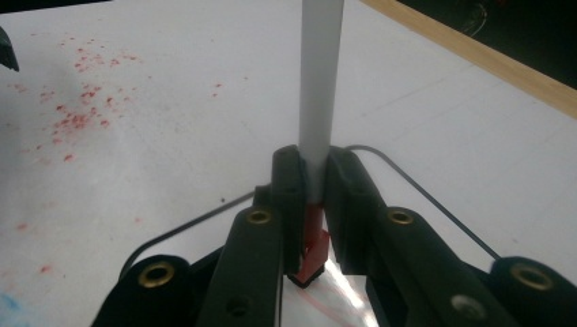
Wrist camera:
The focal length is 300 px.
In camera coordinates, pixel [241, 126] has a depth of 0.201 metres.
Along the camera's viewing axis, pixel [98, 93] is 0.211 metres out.
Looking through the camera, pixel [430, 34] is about 0.338 metres away.
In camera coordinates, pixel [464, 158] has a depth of 0.198 metres.
